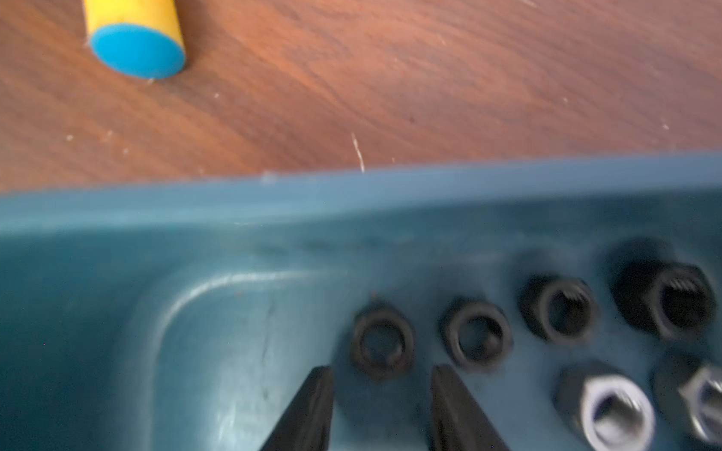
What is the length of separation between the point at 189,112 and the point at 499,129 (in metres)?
0.127

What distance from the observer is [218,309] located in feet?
0.354

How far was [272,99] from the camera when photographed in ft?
0.389

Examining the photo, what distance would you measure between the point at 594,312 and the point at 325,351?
0.096 metres

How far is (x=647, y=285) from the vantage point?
0.097 meters

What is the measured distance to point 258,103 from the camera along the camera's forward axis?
11.8 cm

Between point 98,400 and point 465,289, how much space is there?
124mm

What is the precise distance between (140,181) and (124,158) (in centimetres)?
1.1

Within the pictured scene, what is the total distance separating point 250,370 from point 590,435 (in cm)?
11.7

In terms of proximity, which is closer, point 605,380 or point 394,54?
point 605,380

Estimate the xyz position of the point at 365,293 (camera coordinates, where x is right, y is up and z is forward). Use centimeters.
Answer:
(0.2, -2.4, 10.9)

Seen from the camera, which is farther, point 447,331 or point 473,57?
point 473,57

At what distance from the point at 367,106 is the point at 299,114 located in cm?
2.8

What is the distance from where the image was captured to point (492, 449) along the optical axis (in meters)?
0.061

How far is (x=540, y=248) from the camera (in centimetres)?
10.8

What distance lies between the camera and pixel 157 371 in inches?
4.10

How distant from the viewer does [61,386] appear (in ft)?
0.267

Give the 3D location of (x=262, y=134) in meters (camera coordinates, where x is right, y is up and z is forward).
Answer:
(-0.039, 0.034, 0.117)

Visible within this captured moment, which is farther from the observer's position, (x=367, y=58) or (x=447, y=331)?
(x=367, y=58)

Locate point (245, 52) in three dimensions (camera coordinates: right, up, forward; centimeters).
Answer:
(-4.8, 6.7, 12.0)

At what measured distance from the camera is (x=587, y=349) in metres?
0.106
